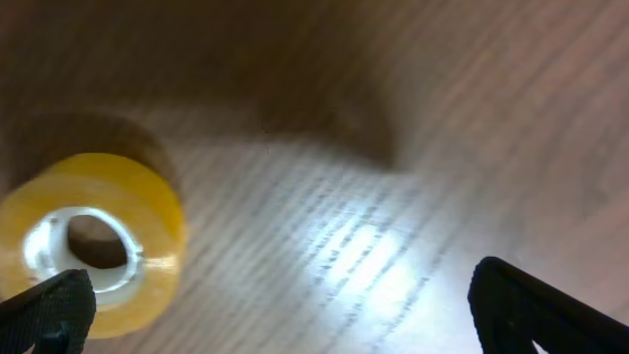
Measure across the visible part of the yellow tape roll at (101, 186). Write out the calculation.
Actual span ≈ 5.2 cm
Opposite edges: (5, 199), (176, 279)
Span in the image = √((176 − 5)² + (279 − 199)²) = 189 px
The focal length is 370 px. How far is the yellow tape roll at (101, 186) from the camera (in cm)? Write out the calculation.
Distance = focal length × actual span ÷ span in the image = 370 × 5.2 ÷ 189 = 10.2 cm
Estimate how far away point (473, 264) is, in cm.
13.6
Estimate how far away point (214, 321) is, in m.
0.138
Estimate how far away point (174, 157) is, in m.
0.116
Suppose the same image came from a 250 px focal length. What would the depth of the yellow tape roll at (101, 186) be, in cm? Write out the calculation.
Distance = focal length × actual span ÷ span in the image = 250 × 5.2 ÷ 189 = 6.9 cm
